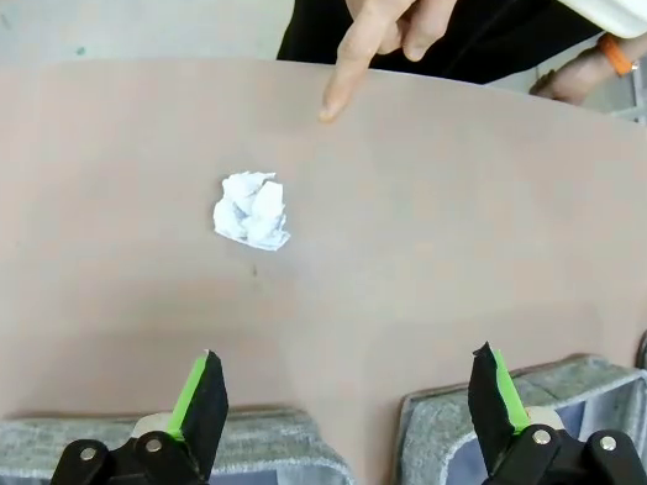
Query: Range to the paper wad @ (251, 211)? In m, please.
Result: 0.316 metres
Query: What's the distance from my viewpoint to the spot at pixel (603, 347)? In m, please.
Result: 0.449 metres
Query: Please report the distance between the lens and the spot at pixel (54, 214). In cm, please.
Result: 30.3 centimetres
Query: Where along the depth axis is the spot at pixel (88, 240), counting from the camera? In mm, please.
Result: 310 millimetres
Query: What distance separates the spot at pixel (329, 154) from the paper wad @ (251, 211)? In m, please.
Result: 0.088 metres
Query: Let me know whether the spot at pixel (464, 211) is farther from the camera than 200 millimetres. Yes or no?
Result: yes
